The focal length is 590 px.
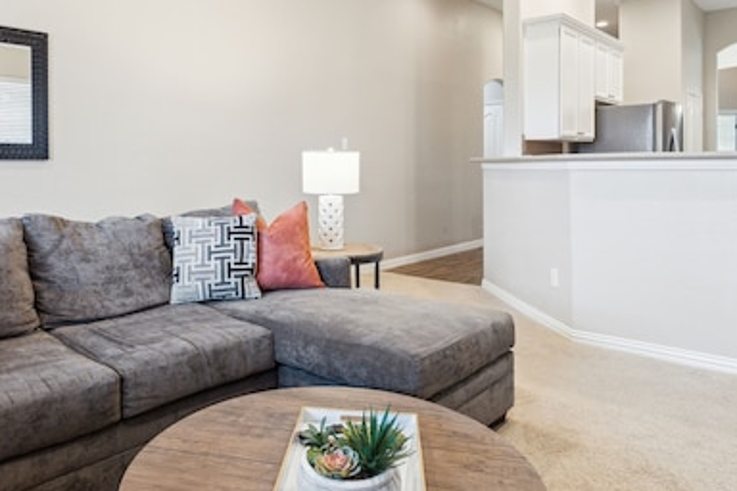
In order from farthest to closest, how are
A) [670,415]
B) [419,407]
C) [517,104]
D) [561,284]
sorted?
1. [517,104]
2. [561,284]
3. [670,415]
4. [419,407]

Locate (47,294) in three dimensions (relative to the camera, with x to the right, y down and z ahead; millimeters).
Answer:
(-1324, 204, 2322)

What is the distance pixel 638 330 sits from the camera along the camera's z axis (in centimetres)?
367

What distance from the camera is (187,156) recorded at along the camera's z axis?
3901mm

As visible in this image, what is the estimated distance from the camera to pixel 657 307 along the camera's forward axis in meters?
3.58

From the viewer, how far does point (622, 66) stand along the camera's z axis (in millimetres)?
7186

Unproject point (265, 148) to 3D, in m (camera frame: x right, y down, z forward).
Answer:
(-0.81, -0.76, 4.53)

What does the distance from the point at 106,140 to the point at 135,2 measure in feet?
2.98

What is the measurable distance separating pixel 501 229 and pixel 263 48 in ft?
7.67

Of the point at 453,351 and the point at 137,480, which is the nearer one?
the point at 137,480

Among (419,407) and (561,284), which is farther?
(561,284)

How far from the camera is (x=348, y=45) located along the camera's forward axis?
5.27 meters

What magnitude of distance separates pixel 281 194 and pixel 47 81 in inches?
80.7

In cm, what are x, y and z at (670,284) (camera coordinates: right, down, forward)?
(160, 19, 352)

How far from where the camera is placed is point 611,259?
3.71 meters

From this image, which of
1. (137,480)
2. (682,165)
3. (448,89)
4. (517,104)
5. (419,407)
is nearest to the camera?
(137,480)

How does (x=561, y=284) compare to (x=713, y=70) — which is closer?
(x=561, y=284)

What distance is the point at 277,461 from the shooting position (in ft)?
4.52

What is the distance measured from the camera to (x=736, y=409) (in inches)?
115

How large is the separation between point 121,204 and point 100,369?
1.91 m

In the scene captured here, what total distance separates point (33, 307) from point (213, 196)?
6.51 ft

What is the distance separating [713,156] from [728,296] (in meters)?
0.72

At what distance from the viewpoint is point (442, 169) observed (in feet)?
22.2
